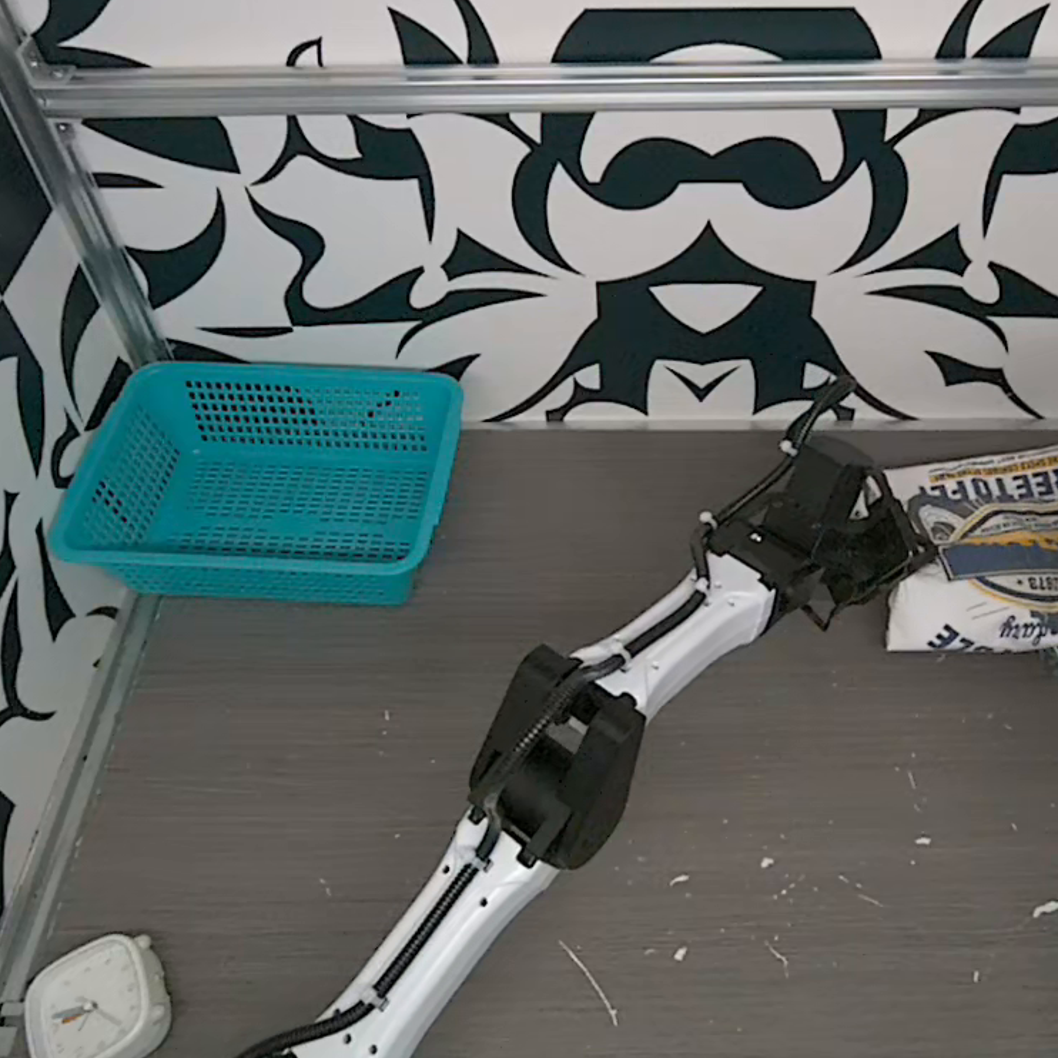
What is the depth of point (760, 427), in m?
1.28
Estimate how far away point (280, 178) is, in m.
1.04
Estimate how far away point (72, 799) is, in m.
1.00
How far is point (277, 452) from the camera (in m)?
1.19
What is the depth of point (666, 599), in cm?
77.6
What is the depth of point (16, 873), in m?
0.95
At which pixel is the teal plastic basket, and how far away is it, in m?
(273, 482), 1.184 m
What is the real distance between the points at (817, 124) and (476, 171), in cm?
32.6
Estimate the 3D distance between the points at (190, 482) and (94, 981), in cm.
53.5
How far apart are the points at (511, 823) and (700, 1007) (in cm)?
25.4
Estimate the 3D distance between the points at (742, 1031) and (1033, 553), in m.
0.51
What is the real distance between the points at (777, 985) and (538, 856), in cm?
27.7
